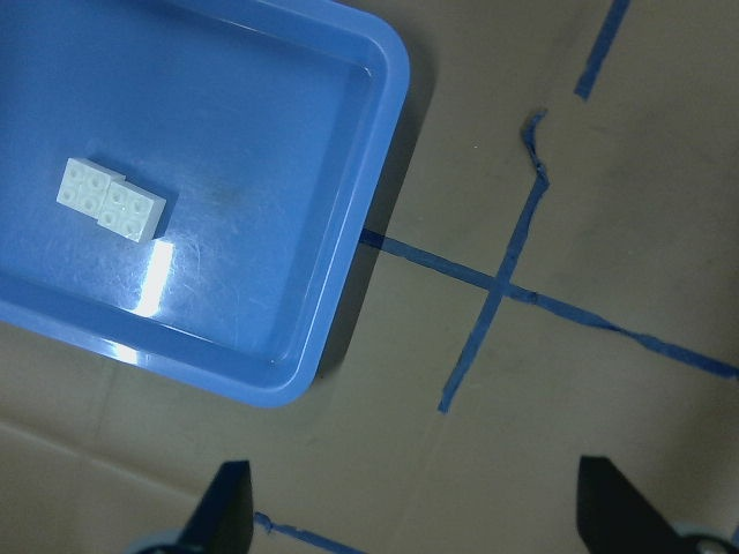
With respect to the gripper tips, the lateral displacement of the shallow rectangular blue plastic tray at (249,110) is 9.6cm left.
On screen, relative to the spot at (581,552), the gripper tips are higher.
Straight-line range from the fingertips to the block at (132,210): 28.9cm.
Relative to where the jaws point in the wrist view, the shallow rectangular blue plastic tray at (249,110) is 14.8cm up.
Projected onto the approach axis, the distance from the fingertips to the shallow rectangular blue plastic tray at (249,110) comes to 22.4cm.
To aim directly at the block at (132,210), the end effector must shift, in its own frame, up.
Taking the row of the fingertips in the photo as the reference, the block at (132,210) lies above it.
